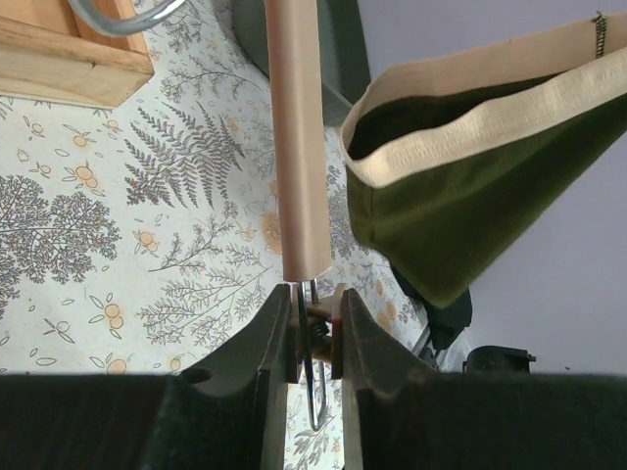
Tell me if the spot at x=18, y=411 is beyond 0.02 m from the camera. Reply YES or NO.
YES

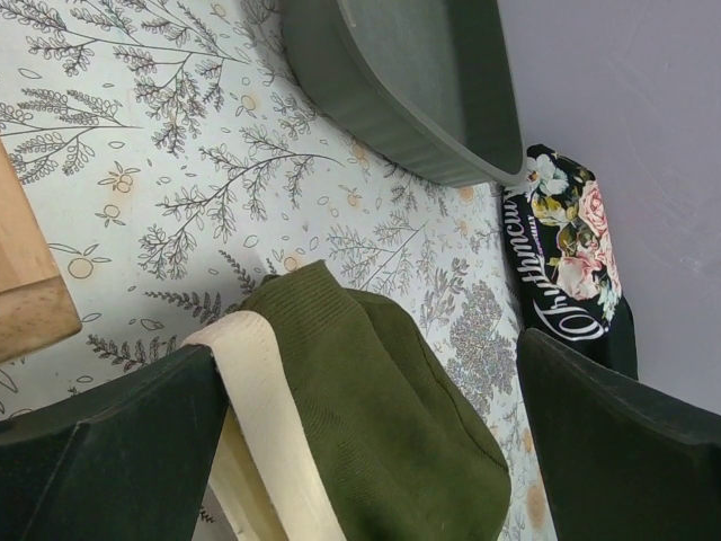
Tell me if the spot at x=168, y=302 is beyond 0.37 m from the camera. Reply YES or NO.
NO

